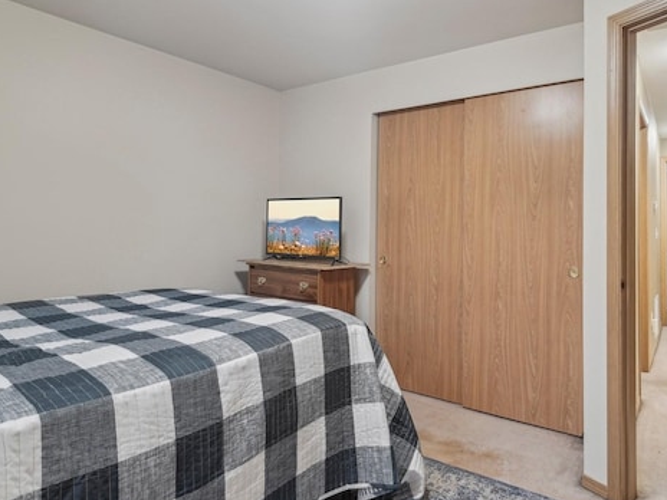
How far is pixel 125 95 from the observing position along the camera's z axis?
2.95 metres

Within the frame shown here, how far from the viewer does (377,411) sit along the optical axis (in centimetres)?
163

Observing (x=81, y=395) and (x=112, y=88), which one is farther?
(x=112, y=88)

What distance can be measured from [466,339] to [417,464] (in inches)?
50.8

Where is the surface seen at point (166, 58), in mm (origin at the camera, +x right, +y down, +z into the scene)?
(-1108, -1293, 3127)

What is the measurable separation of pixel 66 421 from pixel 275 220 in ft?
8.36

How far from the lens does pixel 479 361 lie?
2757 mm

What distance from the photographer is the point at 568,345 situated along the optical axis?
2409 millimetres

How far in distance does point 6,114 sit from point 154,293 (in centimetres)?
123

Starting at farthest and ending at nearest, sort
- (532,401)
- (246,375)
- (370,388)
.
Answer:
1. (532,401)
2. (370,388)
3. (246,375)

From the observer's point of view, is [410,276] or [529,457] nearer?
[529,457]

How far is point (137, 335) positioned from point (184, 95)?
2.25 meters

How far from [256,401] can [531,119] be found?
220 cm

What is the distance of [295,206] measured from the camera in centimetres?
337

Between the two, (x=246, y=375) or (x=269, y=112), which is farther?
(x=269, y=112)

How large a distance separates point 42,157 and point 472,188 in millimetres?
2488

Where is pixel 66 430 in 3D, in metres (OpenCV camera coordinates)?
(-0.55, 0.38, 1.00)

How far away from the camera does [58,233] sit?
8.87 ft

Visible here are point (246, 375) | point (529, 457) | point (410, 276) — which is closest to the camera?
point (246, 375)

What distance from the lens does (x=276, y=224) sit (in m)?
3.46

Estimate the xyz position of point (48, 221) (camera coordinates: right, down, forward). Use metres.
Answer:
(-1.57, -0.16, 2.67)

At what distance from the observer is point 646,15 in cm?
162

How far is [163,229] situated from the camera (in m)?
3.15
